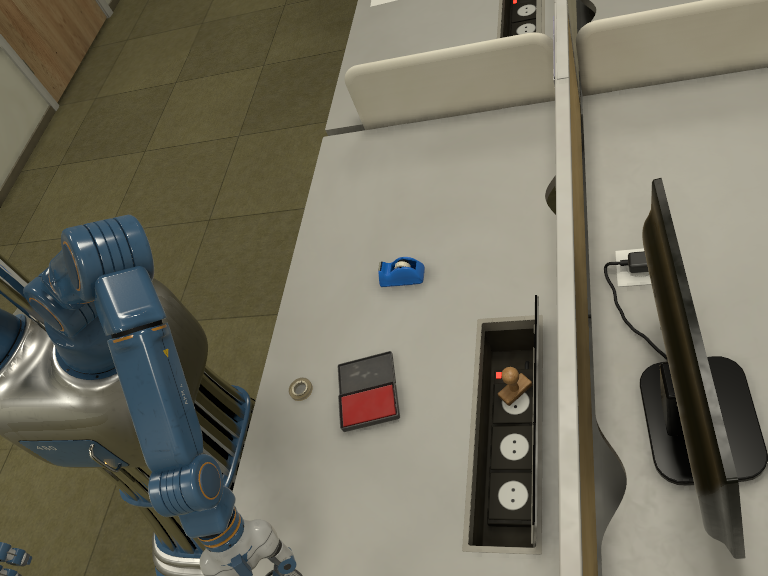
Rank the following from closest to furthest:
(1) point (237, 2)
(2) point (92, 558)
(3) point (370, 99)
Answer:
(3) point (370, 99) < (2) point (92, 558) < (1) point (237, 2)

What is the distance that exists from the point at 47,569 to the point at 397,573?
157.5cm

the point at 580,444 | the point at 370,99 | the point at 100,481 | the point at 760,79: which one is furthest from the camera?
the point at 100,481

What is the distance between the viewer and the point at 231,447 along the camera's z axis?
1.727 metres

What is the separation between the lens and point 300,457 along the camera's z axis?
4.375 ft

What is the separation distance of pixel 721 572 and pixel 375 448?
56.8 centimetres

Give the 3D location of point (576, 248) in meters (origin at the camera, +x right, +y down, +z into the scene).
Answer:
(0.314, -0.064, 1.200)

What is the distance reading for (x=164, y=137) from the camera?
347.9 cm

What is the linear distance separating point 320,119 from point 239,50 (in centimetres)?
86.7

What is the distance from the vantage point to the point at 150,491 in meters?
0.913

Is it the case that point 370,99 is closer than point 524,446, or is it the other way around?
point 524,446

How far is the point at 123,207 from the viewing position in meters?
3.247

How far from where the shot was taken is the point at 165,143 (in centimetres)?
344.6

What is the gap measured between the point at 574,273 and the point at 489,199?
0.506 m

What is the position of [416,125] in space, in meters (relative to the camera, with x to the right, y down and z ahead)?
(0.079, -0.394, 1.787)

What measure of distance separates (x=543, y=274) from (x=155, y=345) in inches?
30.73

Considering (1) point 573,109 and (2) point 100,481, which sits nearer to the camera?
(1) point 573,109

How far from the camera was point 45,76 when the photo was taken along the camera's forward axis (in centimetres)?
392.1

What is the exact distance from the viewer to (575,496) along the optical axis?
896mm

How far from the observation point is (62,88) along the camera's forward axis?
13.235ft

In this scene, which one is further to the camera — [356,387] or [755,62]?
[755,62]

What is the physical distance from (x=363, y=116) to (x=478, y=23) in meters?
0.442

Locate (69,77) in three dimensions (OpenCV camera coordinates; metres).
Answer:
(-1.748, -1.170, 4.093)
